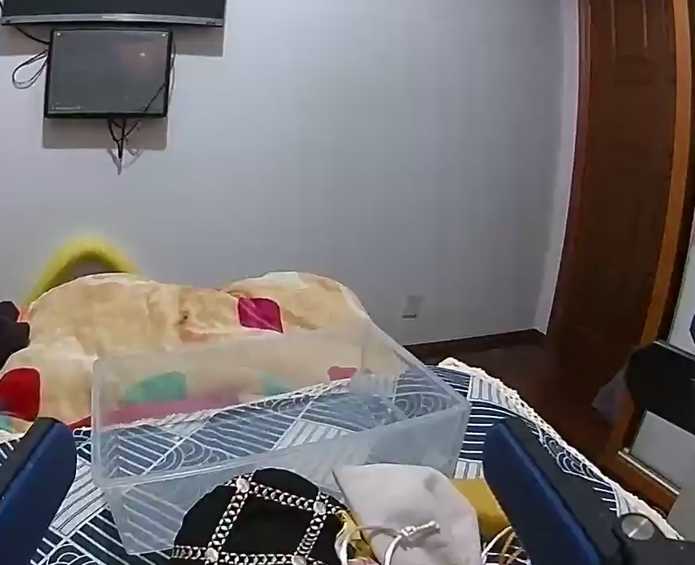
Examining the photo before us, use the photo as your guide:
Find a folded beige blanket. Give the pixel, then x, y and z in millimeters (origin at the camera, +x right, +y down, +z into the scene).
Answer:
(184, 318), at (-285, 64, 832)

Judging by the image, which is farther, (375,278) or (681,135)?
(375,278)

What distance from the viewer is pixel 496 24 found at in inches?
76.30

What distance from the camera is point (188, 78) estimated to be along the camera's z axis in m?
1.454

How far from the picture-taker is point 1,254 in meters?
1.318

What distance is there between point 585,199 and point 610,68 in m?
0.659

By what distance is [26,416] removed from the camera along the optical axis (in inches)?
22.44

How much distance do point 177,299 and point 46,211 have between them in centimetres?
85.4

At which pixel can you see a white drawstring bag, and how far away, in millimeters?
[420, 538], 236 millimeters

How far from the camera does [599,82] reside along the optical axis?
203.1cm

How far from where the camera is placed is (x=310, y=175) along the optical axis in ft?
5.716

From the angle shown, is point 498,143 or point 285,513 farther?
point 498,143

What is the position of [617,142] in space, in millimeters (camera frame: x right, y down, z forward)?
(1275, -637, 1980)

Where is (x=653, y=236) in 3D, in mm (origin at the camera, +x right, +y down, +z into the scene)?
(1342, -193, 1838)

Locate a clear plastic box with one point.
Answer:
[271,430]

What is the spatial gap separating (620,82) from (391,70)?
113.3cm

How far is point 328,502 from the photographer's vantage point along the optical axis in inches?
10.85

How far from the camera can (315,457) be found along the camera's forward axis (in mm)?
292

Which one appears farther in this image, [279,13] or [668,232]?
[279,13]

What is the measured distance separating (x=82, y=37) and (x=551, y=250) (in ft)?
7.501
